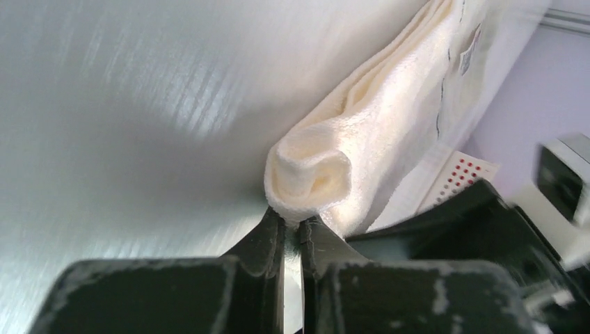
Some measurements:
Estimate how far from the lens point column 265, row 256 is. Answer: approx. 7.8 cm
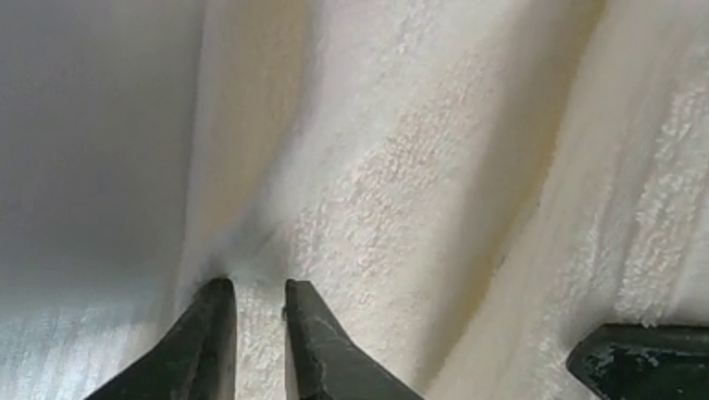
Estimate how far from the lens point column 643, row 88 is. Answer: approx. 17.7 cm
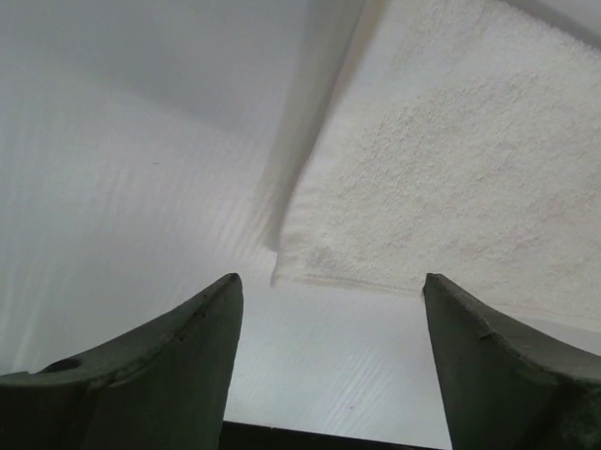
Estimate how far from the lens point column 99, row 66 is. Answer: approx. 17.3 cm
